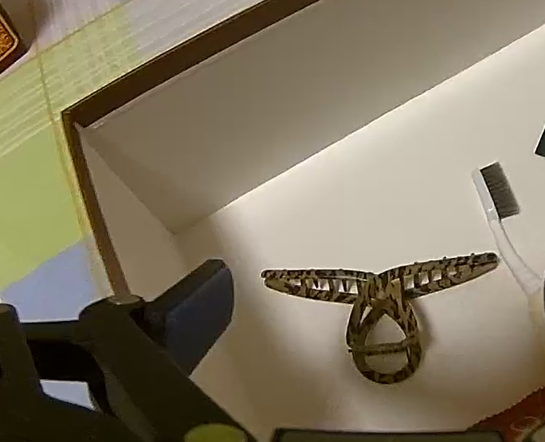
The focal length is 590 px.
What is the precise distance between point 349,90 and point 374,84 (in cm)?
1.5

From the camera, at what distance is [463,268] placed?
0.27m

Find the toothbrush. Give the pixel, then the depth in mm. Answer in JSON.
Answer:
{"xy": [502, 213], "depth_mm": 277}

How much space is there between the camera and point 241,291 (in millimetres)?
298

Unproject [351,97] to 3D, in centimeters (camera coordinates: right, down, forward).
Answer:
(3.9, -6.2, 29.2)

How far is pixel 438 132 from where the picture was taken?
0.31m

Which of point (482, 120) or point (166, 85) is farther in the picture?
point (482, 120)

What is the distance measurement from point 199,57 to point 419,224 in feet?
0.44

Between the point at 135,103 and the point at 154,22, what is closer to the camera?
the point at 135,103

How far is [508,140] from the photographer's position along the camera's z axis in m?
0.29

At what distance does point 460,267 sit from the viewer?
26.9 centimetres

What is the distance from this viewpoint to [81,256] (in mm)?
333

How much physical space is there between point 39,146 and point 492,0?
29.6cm

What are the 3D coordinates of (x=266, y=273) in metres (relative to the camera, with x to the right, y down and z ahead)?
(-0.003, 0.026, 0.294)

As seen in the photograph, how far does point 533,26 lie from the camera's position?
31.3 centimetres

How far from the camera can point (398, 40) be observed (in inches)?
10.74

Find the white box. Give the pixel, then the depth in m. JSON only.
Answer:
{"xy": [370, 33], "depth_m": 0.260}
